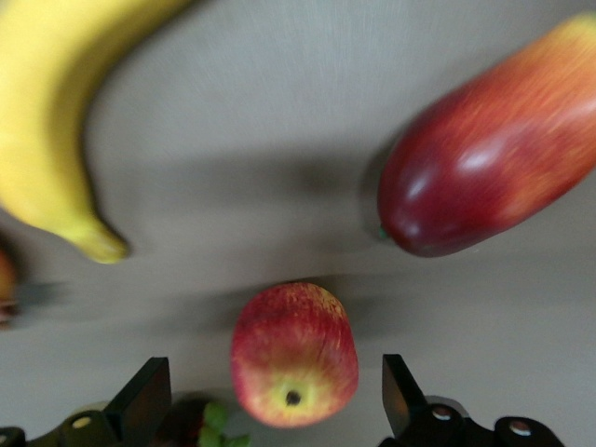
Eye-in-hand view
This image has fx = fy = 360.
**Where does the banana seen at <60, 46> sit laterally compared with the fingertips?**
8.9 centimeters to the left

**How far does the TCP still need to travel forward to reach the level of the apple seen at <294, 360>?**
0.9 centimeters

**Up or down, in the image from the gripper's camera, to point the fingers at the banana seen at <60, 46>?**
Up

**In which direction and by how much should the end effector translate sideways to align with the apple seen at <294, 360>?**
0.7 centimeters to the right

